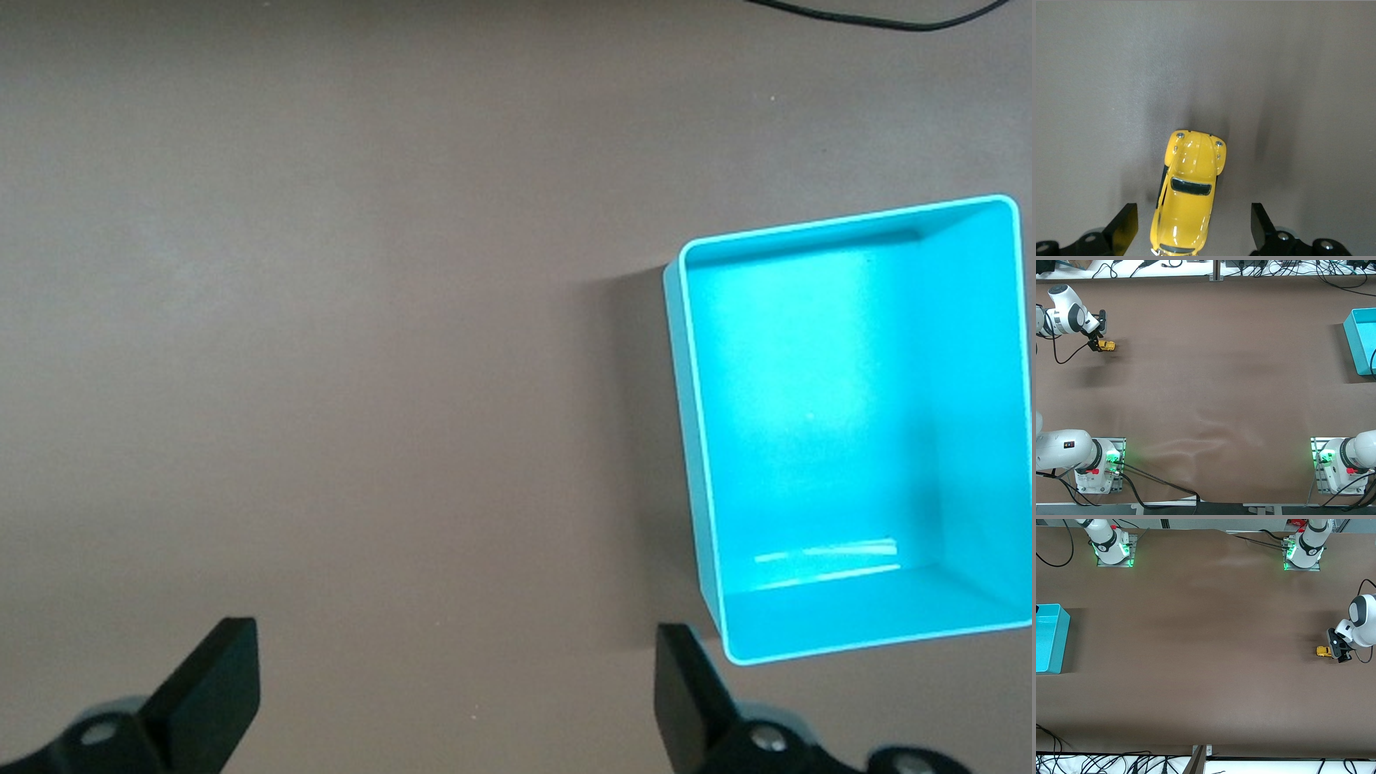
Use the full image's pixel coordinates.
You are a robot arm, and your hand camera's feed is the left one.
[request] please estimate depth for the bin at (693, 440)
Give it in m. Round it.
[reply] 0.54
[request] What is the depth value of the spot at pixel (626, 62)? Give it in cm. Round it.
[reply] 57
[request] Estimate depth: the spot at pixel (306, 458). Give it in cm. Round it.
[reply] 60
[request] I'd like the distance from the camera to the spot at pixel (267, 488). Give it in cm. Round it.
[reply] 60
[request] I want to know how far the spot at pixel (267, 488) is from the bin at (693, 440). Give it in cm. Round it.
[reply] 37
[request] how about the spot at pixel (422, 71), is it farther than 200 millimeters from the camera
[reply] Yes
